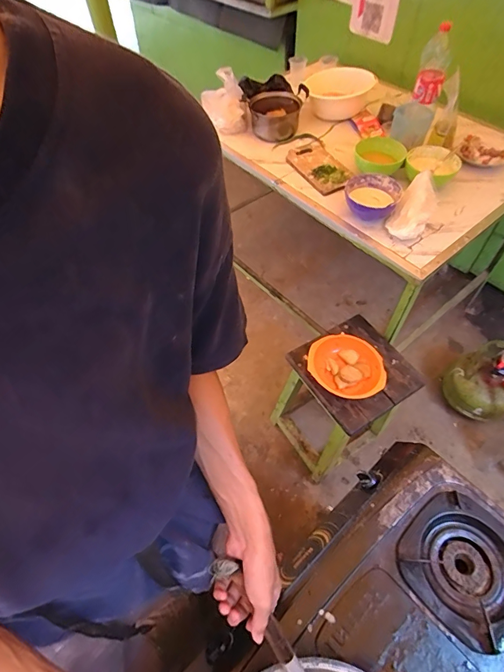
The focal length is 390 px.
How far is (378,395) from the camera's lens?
1081 millimetres

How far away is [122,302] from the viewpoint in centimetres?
21.6

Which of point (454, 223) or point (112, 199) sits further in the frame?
point (454, 223)

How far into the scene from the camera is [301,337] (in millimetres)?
1667

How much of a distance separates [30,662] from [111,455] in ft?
0.83

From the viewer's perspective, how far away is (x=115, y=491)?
32.9 centimetres

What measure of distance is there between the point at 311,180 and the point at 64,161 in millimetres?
1136

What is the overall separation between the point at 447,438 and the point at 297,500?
615 millimetres

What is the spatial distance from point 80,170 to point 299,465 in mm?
1388

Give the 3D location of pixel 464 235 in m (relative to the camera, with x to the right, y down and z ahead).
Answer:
(0.569, -0.268, 1.044)

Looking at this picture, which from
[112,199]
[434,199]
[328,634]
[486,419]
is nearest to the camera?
[112,199]

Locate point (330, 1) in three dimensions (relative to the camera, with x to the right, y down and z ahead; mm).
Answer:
(321, -1372, 1602)

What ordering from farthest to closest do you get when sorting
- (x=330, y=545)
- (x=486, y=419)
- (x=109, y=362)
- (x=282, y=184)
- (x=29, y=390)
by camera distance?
(x=486, y=419) → (x=282, y=184) → (x=330, y=545) → (x=109, y=362) → (x=29, y=390)

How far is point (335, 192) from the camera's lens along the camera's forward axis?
44.49 inches

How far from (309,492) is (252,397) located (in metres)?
0.41

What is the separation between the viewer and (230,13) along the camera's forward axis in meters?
1.99

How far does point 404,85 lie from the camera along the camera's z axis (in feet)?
4.93

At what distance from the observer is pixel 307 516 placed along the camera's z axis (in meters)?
1.34

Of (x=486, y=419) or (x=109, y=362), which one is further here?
(x=486, y=419)

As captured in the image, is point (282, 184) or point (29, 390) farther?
point (282, 184)

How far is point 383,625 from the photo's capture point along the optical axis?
65.8 cm

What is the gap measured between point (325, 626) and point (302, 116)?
59.15 inches

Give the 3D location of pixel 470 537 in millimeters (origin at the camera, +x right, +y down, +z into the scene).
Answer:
(419, 386, 747)
